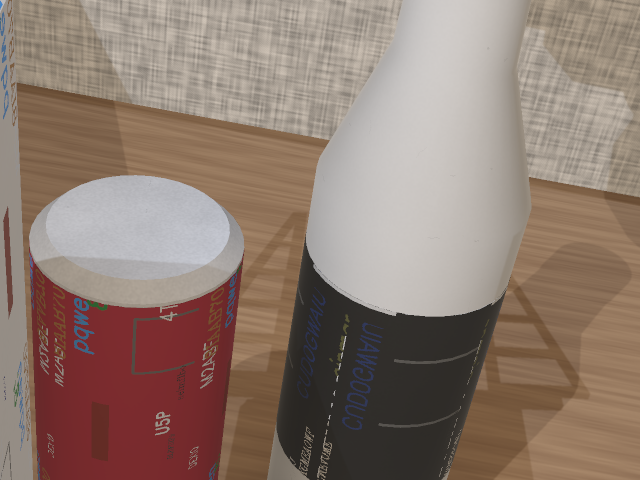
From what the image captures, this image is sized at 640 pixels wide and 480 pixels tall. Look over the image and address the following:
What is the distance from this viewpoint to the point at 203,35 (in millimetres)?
614

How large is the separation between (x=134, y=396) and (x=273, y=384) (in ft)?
0.519

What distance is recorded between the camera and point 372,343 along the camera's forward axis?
271mm

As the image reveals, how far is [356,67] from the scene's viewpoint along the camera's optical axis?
613 millimetres

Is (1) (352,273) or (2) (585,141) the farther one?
(2) (585,141)

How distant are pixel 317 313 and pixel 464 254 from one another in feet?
0.160

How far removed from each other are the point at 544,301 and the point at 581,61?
0.189 metres

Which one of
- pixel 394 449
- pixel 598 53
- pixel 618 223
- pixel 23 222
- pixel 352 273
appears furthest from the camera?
pixel 598 53

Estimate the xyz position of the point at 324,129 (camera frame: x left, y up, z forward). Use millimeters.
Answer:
(-3, 71, 640)

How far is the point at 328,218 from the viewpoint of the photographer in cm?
26.3

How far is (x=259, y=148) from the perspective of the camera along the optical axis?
55.0 centimetres

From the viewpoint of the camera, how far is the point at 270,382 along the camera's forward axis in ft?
1.313

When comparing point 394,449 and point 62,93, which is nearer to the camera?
point 394,449

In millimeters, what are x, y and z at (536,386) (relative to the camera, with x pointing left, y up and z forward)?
(-92, -62, 420)

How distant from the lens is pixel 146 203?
0.255m

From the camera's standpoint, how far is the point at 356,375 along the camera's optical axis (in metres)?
0.279

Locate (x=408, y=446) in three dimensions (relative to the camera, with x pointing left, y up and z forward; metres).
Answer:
(-0.026, -0.061, 0.293)

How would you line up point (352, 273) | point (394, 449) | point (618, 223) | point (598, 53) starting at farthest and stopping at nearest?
1. point (598, 53)
2. point (618, 223)
3. point (394, 449)
4. point (352, 273)

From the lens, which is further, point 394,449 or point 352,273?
point 394,449

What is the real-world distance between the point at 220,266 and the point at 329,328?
0.160 feet

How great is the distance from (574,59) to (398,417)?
1.212 feet

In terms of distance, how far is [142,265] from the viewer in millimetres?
234

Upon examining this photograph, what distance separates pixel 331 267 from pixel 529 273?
241 millimetres
